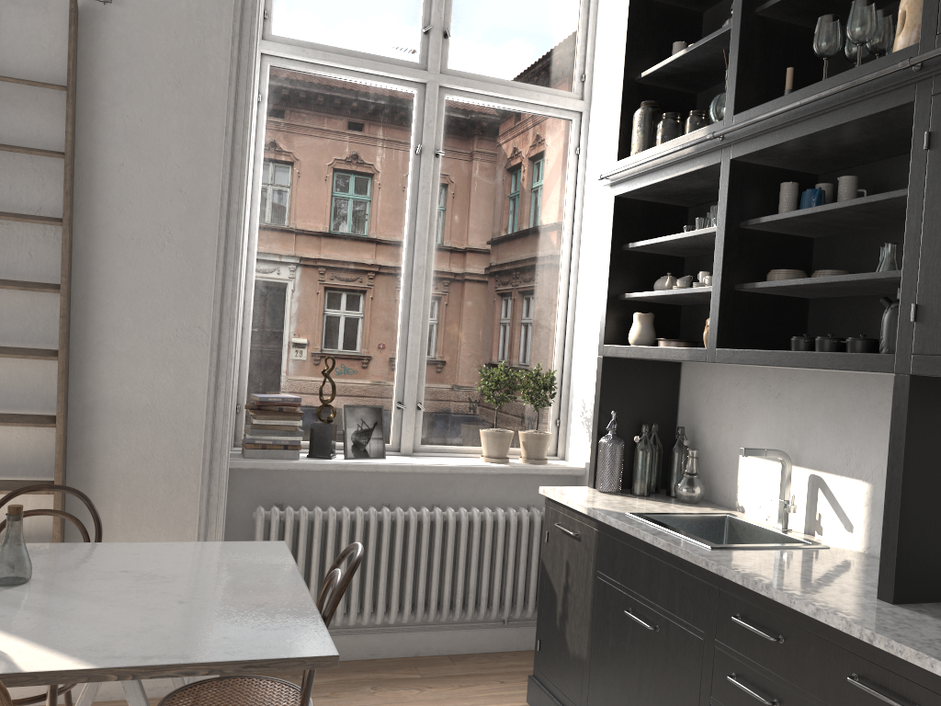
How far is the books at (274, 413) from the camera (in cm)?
381.3
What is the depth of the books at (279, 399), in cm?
382.1
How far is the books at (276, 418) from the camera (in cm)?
381.4
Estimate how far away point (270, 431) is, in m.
3.804
